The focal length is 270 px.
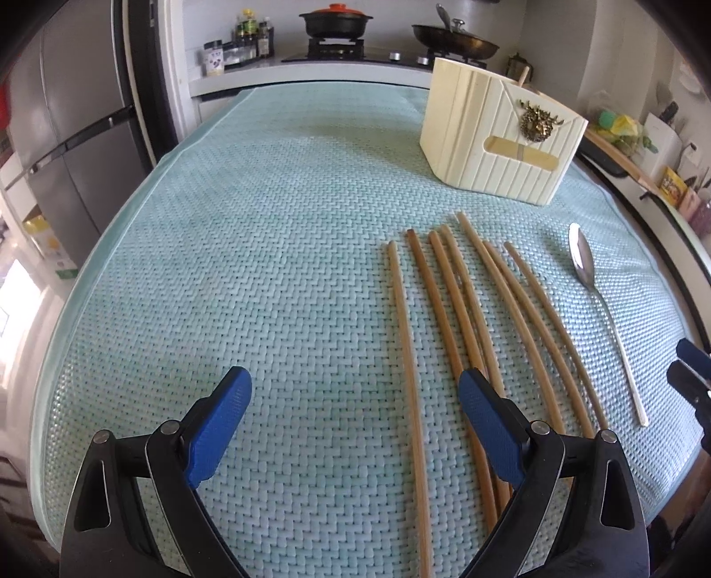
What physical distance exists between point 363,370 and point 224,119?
484 millimetres

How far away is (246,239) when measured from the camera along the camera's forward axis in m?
0.191

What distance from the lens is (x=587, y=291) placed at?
0.185 metres

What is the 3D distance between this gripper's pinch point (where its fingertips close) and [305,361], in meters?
0.027

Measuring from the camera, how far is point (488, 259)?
0.186 metres

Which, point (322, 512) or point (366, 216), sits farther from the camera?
point (366, 216)

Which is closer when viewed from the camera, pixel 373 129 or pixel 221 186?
pixel 221 186

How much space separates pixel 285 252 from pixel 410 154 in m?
0.209

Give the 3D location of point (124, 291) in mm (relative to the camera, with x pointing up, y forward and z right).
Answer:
(2, 156, -175)

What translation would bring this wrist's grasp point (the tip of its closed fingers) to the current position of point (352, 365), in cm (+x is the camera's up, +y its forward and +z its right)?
(-0.2, 1.0, 0.0)

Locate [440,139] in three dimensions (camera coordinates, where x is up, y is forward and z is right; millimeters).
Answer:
(159, 240, 90)

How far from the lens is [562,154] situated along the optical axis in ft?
0.645

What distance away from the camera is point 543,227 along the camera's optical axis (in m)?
0.226

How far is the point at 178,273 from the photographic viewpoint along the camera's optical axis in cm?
17.1

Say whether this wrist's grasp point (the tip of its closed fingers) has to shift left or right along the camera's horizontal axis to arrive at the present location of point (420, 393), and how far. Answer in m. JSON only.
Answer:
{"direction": "right", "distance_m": 0.035}

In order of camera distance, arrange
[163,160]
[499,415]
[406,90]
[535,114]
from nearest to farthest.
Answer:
[499,415] < [535,114] < [163,160] < [406,90]

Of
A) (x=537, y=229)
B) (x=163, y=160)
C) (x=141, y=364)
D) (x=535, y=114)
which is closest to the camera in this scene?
(x=141, y=364)

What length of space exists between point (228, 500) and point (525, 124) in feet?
1.131

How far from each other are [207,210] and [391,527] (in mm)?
266

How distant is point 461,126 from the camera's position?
203 mm

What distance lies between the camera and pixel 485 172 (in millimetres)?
232

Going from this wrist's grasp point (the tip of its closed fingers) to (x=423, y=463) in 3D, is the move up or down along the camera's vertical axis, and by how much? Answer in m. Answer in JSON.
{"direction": "down", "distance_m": 0.043}

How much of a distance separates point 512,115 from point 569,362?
21.1 centimetres

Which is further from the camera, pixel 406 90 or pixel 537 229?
pixel 406 90

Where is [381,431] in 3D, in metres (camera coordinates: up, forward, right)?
(-0.066, 0.120, 0.014)

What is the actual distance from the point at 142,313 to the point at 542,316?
0.278 metres

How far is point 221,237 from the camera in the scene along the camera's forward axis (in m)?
0.192
